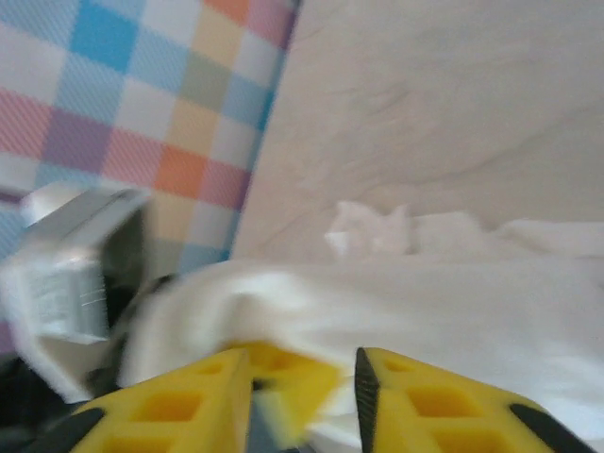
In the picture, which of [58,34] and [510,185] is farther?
[58,34]

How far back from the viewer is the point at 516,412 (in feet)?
0.199

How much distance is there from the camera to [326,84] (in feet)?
1.953

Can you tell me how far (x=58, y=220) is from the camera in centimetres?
11.9

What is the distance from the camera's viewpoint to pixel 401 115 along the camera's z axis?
0.461 m

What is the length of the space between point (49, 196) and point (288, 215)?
18.91 inches

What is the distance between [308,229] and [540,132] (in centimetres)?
31.8

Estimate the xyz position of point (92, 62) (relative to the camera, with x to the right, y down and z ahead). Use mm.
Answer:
(-322, -260, 577)

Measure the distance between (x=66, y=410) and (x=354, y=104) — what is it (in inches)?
19.24

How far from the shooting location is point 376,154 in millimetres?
481

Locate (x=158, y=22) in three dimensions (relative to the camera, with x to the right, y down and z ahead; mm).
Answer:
(-236, -348, 622)

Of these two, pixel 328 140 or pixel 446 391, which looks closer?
pixel 446 391

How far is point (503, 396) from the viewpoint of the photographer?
0.066 m

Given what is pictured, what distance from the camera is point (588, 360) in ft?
0.828

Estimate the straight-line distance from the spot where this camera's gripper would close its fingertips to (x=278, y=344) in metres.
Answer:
0.067

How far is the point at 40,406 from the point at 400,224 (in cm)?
36.5

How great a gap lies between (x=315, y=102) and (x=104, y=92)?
343mm

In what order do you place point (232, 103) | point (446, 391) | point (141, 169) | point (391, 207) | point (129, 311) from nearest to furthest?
point (446, 391) → point (129, 311) → point (391, 207) → point (141, 169) → point (232, 103)

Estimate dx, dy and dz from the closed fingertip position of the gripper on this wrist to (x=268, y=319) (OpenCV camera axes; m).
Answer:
(-0.015, 0.006, 0.073)

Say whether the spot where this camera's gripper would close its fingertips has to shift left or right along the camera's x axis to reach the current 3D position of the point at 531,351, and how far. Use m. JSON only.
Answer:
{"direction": "right", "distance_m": 0.170}

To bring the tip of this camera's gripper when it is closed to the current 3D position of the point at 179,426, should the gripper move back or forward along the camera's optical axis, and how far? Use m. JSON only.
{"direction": "back", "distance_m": 0.034}

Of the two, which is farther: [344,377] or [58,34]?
[58,34]

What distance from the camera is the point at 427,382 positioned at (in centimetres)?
7.1

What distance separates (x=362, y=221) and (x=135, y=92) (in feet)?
1.458

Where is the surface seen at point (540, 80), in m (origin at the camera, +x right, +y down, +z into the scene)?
(0.224, -0.136, 0.339)

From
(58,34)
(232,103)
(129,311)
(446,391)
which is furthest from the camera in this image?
(232,103)

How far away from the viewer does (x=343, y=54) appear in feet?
1.887
